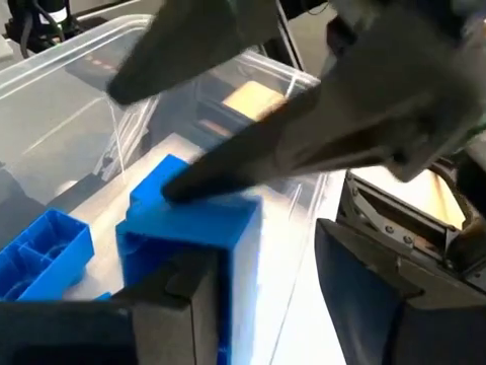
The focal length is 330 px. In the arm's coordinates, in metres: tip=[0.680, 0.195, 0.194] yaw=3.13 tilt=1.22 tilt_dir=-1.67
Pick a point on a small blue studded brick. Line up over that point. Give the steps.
Small blue studded brick: at (185, 219)
Where the gripper would land: (271, 237)
Error right in the image ~ -0.029 m
Error up in the image ~ -0.009 m, ignoring height (the point only appears above the landing spot because of the viewpoint)
Image right, in the arm's axes = (cos(yaw), sin(yaw)) = (cos(3.13), sin(3.13)) = (-1.000, 0.012)
Image up, in the arm's axes = (-sin(yaw), cos(yaw)) = (-0.012, -1.000)
Move = error right * image right + error up * image up = -0.029 * (-1.000, 0.012) + (-0.009) * (-0.012, -1.000) = (0.029, 0.009) m
Goal = tip + move = (0.680, 0.195) + (0.029, 0.009) = (0.709, 0.204) m
Distance to move = sqrt(0.029**2 + 0.009**2) = 0.030 m
Lined up before the move (within 0.02 m)? 0.030 >= 0.02, so no
